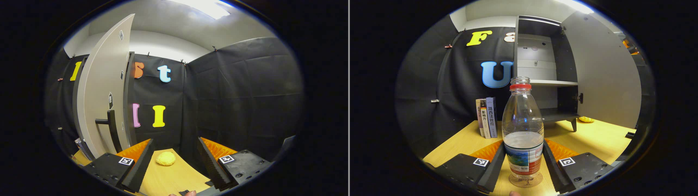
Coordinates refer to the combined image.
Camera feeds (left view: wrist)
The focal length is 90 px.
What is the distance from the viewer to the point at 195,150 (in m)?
0.82

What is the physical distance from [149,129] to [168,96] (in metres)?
0.48

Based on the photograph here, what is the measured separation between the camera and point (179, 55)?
49.83 inches

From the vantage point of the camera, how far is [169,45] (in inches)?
49.72

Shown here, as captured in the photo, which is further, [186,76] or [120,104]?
[186,76]

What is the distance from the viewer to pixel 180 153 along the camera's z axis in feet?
3.23

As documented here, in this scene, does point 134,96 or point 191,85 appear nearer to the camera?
point 134,96

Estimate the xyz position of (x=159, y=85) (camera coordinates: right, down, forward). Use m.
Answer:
(-0.171, -0.180, 0.948)

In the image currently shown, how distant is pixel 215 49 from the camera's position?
69.6 centimetres

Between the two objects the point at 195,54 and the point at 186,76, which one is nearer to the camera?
the point at 186,76

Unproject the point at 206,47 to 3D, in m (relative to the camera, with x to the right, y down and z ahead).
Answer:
(0.818, -1.527, 1.742)

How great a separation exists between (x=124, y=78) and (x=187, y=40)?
1963mm

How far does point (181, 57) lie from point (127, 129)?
125.6 cm

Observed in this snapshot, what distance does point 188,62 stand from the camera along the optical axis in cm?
106.4

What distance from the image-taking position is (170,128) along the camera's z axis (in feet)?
3.22

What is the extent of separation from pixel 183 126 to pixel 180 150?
0.42m

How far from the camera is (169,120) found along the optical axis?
0.98 m

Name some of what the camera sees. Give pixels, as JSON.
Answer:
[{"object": "cabinet door", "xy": [103, 95]}]
